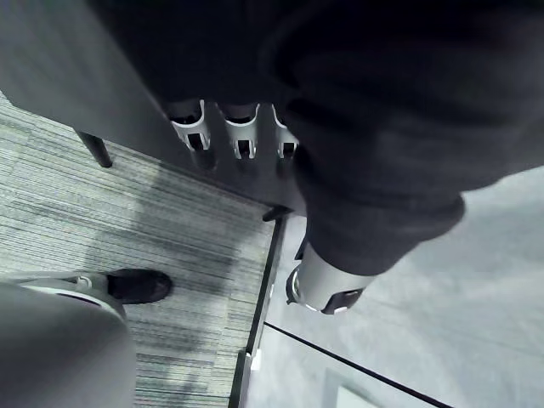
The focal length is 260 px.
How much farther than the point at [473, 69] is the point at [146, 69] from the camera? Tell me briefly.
The point at [146, 69] is farther by 4.6 cm.
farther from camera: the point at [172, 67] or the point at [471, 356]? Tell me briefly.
The point at [471, 356], I'd say.
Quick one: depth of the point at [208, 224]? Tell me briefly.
Somewhere near 64.1 cm.
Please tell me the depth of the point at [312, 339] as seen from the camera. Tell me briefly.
I'd estimate 46.9 cm.
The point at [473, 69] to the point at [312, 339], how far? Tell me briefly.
Around 49.8 cm, point to point.
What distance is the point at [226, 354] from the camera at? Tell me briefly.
62.5 cm from the camera.
